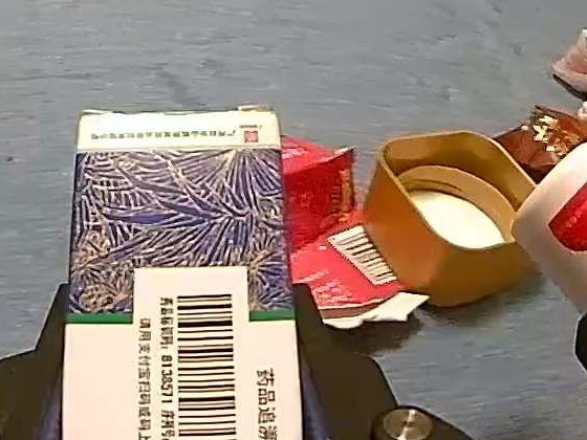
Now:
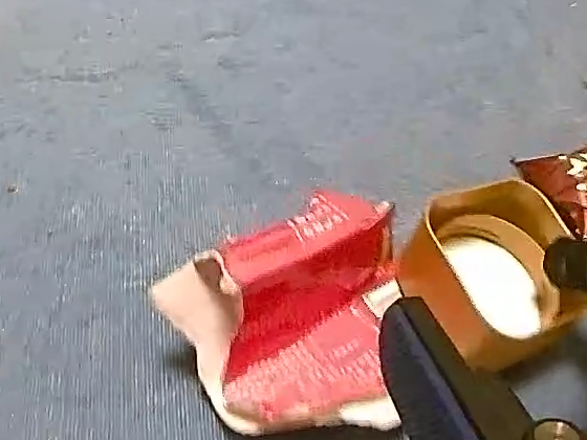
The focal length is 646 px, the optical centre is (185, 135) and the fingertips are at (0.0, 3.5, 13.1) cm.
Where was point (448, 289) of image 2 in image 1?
[409, 222]
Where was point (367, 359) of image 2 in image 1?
[332, 286]
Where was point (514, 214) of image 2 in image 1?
[472, 165]
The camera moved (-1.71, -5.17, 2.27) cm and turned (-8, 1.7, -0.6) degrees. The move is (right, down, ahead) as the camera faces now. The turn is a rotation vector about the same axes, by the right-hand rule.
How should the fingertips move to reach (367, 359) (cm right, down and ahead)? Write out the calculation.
Match in image 1: (332, 286)
Lens distortion: large, but it has little effect on this depth
With the camera's turn undone = (332, 286) rotated by (8, -1.7, 0.6) degrees = (308, 194)
Parallax in y = 194 - 359 = -165 px
Pixels from centre = 194 - 135 = 59 px
Depth = (focal length × move down - pixels from centre × move ahead) / parallax = (646 × (-5.17) - 59 × 2.27) / (-165) = (-3339.82 - 133.93) / (-165) = -3473.75 / (-165) = 21.1 cm
Right of the camera ≈ 6.4 cm
Down from the camera ≈ 7.8 cm
Offset = (right, down, depth) - fingertips = (6.4, 7.8, 21.1) - (0.0, 3.5, 13.1) = (6.4, 4.3, 8.0) cm
Between the fingers? no
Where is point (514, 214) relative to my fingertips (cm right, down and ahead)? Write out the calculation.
Match in image 1: (472, 165)
Lens distortion: large, but it has little effect on this depth
With the camera's turn undone = (472, 165) rotated by (8, -1.7, 0.6) degrees = (450, 78)
Parallax in y = 78 - 214 = -136 px
Pixels from centre = 78 - 135 = -57 px
Depth = (focal length × move down - pixels from centre × move ahead) / parallax = (646 × (-5.17) - (-57) × 2.27) / (-136) = (-3339.82 - (-129.39)) / (-136) = -3210.43 / (-136) = 23.6 cm
Right of the camera ≈ 13.3 cm
Down from the camera ≈ 3.2 cm
Offset = (right, down, depth) - fingertips = (13.3, 3.2, 23.6) - (0.0, 3.5, 13.1) = (13.3, -0.3, 10.5) cm
Between the fingers? no
